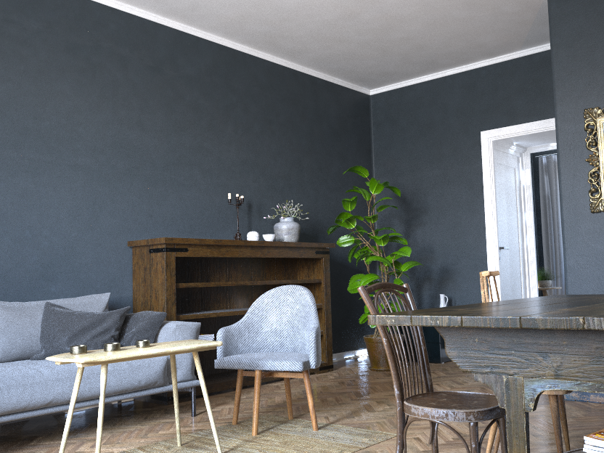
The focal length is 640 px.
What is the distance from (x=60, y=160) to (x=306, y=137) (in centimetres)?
267

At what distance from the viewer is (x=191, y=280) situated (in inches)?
206

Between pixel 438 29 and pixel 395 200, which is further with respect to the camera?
pixel 395 200

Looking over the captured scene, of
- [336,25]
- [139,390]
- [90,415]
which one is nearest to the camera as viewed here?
[139,390]

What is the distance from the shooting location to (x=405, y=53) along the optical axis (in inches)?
245

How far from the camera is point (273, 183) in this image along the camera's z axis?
6101 millimetres

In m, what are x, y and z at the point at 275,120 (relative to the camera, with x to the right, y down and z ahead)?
(-0.25, -1.02, 6.20)

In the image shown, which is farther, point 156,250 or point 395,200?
point 395,200

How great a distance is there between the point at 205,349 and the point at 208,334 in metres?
2.17

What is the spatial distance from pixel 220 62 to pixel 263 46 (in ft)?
1.59

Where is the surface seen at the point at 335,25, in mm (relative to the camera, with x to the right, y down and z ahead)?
(290, -1718, 5508)

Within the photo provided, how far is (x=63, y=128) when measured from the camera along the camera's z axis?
15.0 ft

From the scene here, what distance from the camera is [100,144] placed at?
477 centimetres

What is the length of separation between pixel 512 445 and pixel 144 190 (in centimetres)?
380

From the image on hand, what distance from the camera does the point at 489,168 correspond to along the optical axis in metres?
6.37

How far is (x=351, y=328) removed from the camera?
683cm

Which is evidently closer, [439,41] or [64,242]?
[64,242]

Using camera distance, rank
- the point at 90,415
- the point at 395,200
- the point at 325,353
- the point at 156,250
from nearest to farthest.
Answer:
1. the point at 90,415
2. the point at 156,250
3. the point at 325,353
4. the point at 395,200

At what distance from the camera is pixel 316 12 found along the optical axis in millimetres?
5230

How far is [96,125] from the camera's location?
15.6 feet

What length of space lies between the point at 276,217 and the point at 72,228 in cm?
207

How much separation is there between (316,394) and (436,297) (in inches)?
97.1

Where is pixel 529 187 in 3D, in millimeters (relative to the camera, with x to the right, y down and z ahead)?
(2528, -432, 7069)
